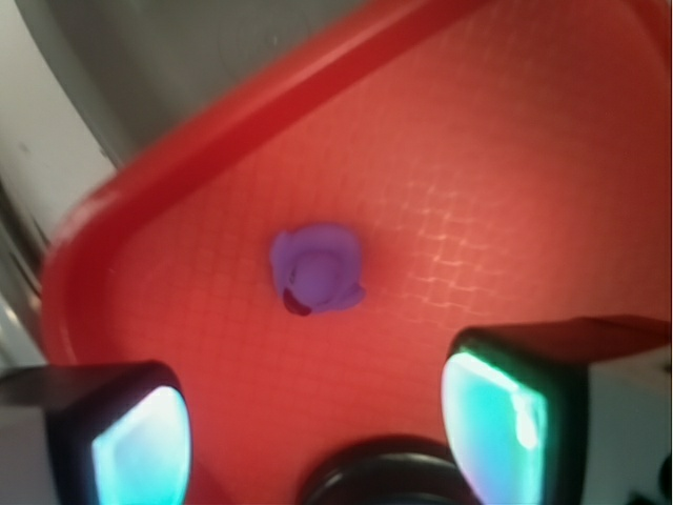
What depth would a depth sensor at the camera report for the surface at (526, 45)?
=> 11.7cm.
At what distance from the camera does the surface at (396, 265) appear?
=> 12.6cm.
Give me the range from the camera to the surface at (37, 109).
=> 13.2cm.
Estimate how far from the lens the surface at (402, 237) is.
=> 12.5cm.
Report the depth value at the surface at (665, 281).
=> 12.5cm.
